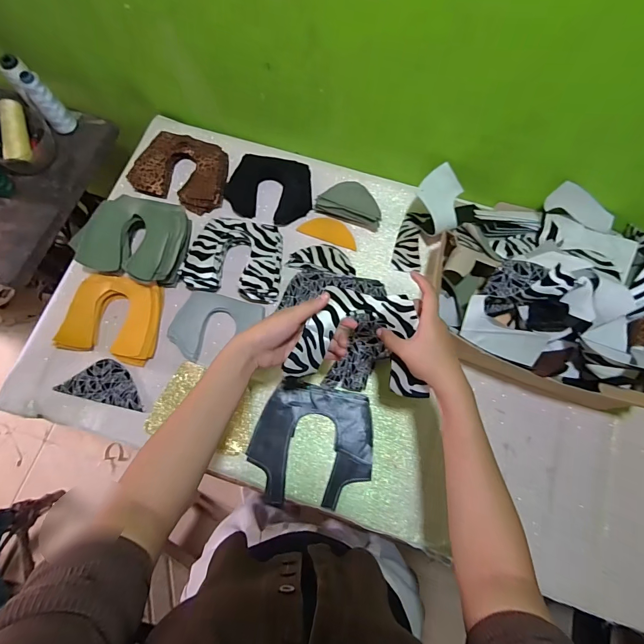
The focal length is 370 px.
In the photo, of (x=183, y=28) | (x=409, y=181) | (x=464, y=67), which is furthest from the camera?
(x=409, y=181)

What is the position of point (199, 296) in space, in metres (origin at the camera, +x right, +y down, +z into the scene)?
(-0.209, -0.043, 0.632)

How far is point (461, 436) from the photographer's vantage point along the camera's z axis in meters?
0.396

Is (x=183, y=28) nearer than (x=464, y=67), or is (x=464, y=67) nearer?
(x=464, y=67)

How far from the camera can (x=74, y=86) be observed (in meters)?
0.779

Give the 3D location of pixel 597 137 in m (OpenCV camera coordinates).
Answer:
(0.387, -0.259, 0.520)

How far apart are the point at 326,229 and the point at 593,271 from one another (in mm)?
420

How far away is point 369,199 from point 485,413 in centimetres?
41.4

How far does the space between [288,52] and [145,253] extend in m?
0.382

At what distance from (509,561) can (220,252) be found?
57.0 cm

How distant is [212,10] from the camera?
52.8 centimetres

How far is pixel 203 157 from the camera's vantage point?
0.698m

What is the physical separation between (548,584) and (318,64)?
81.8cm

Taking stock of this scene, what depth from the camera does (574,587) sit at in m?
0.516

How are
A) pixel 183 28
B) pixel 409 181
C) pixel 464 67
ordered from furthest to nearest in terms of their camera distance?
1. pixel 409 181
2. pixel 183 28
3. pixel 464 67

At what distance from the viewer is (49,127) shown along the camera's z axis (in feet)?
2.339

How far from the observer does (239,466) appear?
564 millimetres

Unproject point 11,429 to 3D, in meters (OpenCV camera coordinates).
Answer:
(-1.052, 0.363, 1.250)

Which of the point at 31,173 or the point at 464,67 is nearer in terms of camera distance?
the point at 464,67

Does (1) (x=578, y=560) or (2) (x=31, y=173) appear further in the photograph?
(2) (x=31, y=173)

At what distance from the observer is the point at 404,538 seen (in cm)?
53.4

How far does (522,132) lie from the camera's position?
0.553 metres

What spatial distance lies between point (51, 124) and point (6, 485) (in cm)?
114.6
